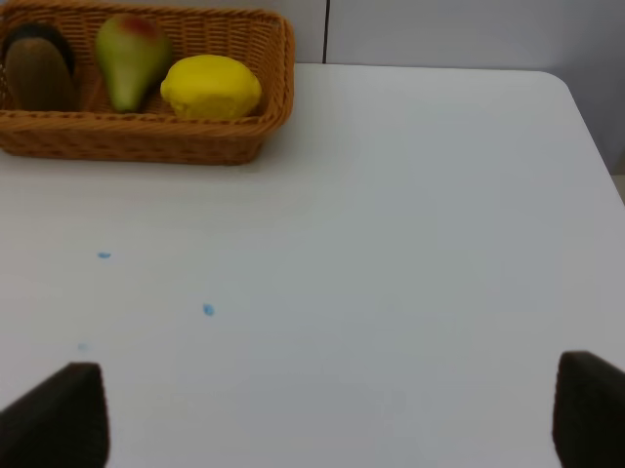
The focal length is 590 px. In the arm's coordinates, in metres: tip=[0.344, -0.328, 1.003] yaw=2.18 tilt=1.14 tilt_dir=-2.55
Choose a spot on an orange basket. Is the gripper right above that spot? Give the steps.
Orange basket: pixel (146, 140)
Where the gripper would land: below the image
Offset right in the image ≈ -0.124 m
Offset up in the image ≈ 0.349 m
Image right, in the arm's axes = (cos(yaw), sin(yaw)) = (cos(2.18), sin(2.18)) = (-0.572, 0.820)
Image up, in the arm's axes = (-sin(yaw), cos(yaw)) = (-0.820, -0.572)
Move = offset right × image right + offset up × image up = -0.124 × (-0.572, 0.820) + 0.349 × (-0.820, -0.572) = (-0.215, -0.301) m
New position = tip + move = (0.344, -0.328) + (-0.215, -0.301) = (0.129, -0.629) m
Length of the move = √((-0.215)² + (-0.301)²) = 0.370 m
Lined up (within 0.02 m)? 0.370 ≥ 0.02, so no
